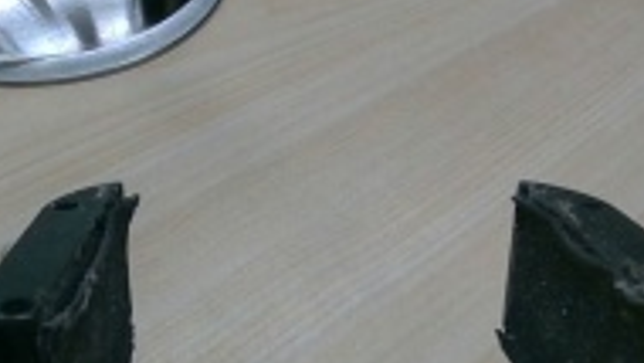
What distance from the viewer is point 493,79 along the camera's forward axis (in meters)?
0.263

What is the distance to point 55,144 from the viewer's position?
0.202m

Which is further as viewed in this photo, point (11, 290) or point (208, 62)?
point (208, 62)

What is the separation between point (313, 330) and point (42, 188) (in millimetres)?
81

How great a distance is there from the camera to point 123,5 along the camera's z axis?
0.787 feet

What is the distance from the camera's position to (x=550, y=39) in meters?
0.288

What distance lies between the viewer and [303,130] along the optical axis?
0.227m

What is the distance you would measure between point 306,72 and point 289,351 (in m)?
0.101

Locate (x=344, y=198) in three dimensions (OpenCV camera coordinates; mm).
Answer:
(6, 5, 213)

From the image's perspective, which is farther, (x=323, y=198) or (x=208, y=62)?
(x=208, y=62)

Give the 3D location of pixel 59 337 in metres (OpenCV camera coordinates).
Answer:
(-0.025, 0.015, 0.068)

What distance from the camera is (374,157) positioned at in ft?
0.742

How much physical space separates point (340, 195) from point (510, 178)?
5.7 cm

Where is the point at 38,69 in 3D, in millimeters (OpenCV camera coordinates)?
(-86, -34, 216)

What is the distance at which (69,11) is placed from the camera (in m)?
0.232

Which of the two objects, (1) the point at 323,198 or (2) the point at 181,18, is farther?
(2) the point at 181,18

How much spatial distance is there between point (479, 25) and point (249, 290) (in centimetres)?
15.1

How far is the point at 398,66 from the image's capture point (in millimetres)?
257

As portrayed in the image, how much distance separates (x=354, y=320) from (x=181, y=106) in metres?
0.084

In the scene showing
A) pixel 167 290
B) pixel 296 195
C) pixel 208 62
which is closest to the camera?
pixel 167 290

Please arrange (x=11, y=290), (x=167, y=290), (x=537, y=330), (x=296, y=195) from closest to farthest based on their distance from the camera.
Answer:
(x=11, y=290) → (x=537, y=330) → (x=167, y=290) → (x=296, y=195)

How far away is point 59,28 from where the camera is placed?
8.95 inches
